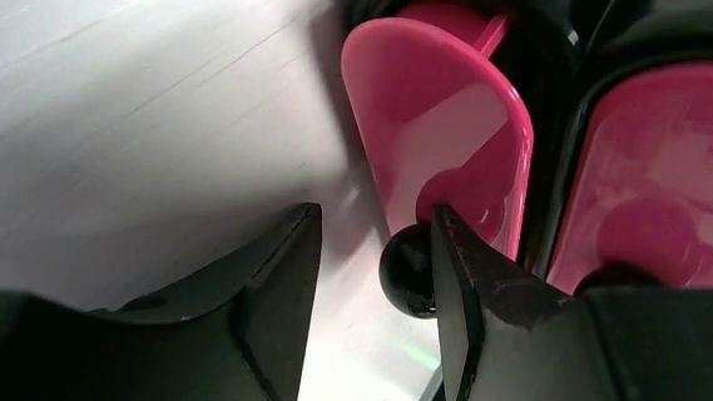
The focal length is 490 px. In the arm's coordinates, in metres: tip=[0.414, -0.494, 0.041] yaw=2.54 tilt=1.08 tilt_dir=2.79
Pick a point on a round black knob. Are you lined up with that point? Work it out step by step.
Round black knob: at (405, 265)
Spot straight below the gripper: (328, 195)
Error right in the image ≈ -0.003 m
Error up in the image ≈ -0.013 m
Image right, in the arm's axes = (cos(yaw), sin(yaw)) = (cos(2.54), sin(2.54)) = (-0.824, 0.566)
Image up, in the arm's axes = (-sin(yaw), cos(yaw)) = (-0.566, -0.824)
Move = error right · image right + error up · image up = -0.003 · (-0.824, 0.566) + (-0.013) · (-0.566, -0.824) = (0.010, 0.009) m
Target = tip + move = (0.414, -0.494) + (0.010, 0.009) = (0.424, -0.485) m
Distance to move = √(0.010² + 0.009²) = 0.013 m
Lined up (within 0.02 m)? 0.013 < 0.02, so yes
